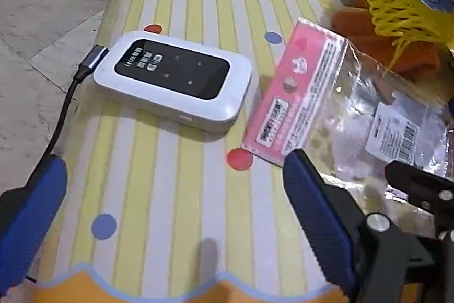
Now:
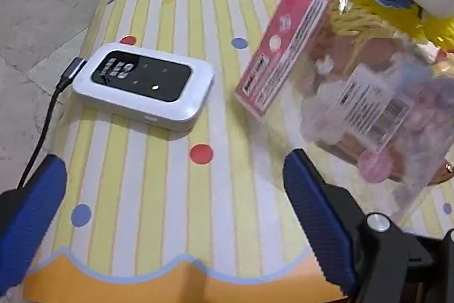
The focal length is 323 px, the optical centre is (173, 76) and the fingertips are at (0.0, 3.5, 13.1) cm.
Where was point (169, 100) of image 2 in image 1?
[206, 98]
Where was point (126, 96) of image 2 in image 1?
[155, 90]
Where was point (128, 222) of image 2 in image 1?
[160, 234]
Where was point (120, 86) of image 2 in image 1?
[148, 79]
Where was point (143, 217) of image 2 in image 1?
[176, 230]
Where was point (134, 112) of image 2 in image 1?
[165, 109]
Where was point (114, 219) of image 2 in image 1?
[143, 230]
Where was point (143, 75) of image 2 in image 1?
[174, 67]
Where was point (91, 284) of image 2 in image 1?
out of view
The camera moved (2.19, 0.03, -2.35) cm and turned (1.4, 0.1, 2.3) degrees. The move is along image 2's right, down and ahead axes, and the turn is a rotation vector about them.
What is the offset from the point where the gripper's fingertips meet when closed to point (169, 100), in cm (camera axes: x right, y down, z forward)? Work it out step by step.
Match in image 1: (206, 98)
Lens distortion: small
With the camera's turn undone = (206, 98) rotated by (-1.4, -0.1, -2.3) degrees = (207, 105)
Parallax in x = 207 − 169 = 38 px
Pixels from centre = 207 − 173 = 34 px
Depth = (focal length × move right − pixels from centre × move ahead) ÷ parallax = (323 × 2.19 − 34 × (-2.35)) ÷ 38 = (707.37 − (-79.9)) ÷ 38 = 787.27 ÷ 38 = 20.7 cm
Right of the camera = (x − centre x) × depth ÷ focal length = (169 − 173) × 20.7 ÷ 323 = -0.3 cm
Down from the camera = (y − centre y) × depth ÷ focal length = (100 − 76) × 20.7 ÷ 323 = 1.5 cm
From the fingertips = (right, down, depth) − fingertips = (-0.3, 1.5, 20.7) − (0.0, 3.5, 13.1) = (-0.3, -2.0, 7.6) cm
Would the fingertips close on that exact spot? no
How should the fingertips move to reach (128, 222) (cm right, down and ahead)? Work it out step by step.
Match in image 1: (160, 234)
Lens distortion: too large to triangulate
Depth ≈ 17.0 cm
Right of the camera ≈ -2.6 cm
Down from the camera ≈ 8.3 cm
From the fingertips = (right, down, depth) − fingertips = (-2.6, 8.3, 17.0) − (0.0, 3.5, 13.1) = (-2.6, 4.8, 3.9) cm
Would the fingertips close on that exact spot? no
